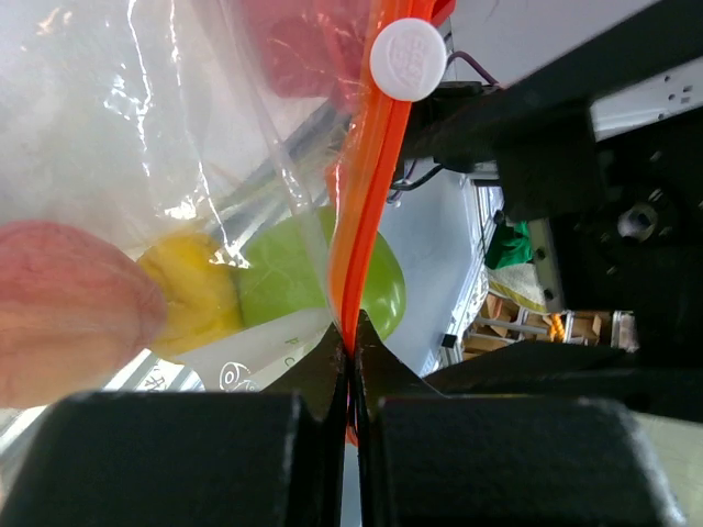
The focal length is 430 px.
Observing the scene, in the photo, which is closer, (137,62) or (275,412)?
(275,412)

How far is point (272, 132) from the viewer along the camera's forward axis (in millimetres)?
358

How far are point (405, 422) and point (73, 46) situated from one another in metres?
0.274

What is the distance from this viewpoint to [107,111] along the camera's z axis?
0.240 m

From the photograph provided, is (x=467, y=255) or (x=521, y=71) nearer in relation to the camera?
(x=521, y=71)

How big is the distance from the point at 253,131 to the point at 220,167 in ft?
0.147

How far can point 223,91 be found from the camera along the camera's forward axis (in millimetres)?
309

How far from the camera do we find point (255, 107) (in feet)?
1.106

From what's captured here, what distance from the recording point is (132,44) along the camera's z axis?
248mm

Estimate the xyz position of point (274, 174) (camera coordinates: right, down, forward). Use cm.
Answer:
(-7.0, -8.0, 36.7)

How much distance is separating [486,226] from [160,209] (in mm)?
884

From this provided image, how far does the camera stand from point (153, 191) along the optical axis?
10.74 inches

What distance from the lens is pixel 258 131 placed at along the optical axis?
0.347 m

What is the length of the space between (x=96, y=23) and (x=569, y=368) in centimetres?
28.9

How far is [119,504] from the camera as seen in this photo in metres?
0.029

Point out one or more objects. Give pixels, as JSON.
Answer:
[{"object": "white slider", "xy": [406, 58]}, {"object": "clear zip-top bag", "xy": [187, 132]}]

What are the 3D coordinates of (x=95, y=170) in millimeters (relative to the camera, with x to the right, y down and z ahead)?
(-145, -54, 237)

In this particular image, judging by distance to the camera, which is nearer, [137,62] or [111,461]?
[111,461]
